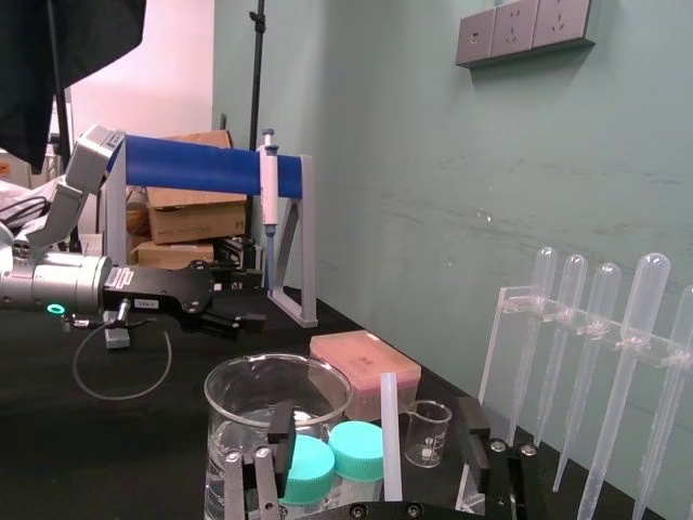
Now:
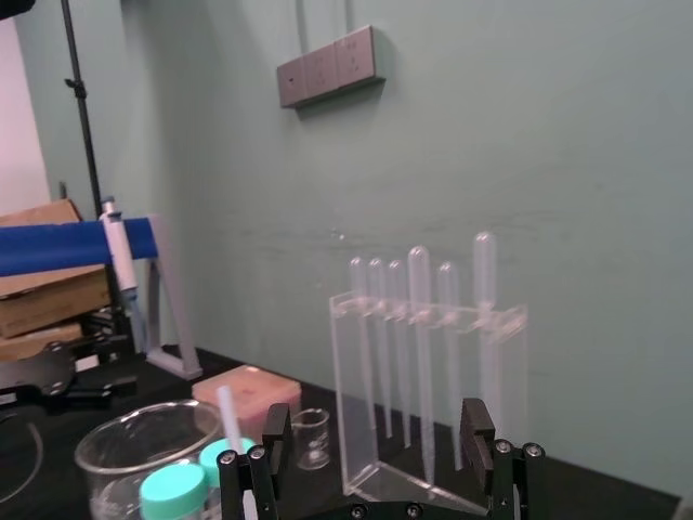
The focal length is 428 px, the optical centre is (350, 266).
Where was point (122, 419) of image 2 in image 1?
[250, 359]
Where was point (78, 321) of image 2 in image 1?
[213, 243]
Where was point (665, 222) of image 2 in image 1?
out of view
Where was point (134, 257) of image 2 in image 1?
[279, 194]
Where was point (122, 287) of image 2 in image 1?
[264, 221]
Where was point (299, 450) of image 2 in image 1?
[409, 440]
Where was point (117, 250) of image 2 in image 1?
[267, 184]
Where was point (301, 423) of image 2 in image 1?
[419, 413]
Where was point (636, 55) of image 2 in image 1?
out of view
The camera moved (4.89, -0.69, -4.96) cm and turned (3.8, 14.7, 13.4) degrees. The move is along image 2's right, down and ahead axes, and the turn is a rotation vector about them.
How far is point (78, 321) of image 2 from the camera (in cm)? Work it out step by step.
Same point in image 1: (213, 243)
Lens distortion: small
With the camera's turn undone = (213, 243) rotated by (-3.8, -14.7, -13.4) degrees = (80, 321)
Parallax in x = 80 - 78 = 2 px, too small to triangulate
Depth by eye: about 174.8 cm
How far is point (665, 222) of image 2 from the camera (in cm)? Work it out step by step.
Same point in image 1: out of view, so can't triangulate
Depth by eye: about 54.9 cm
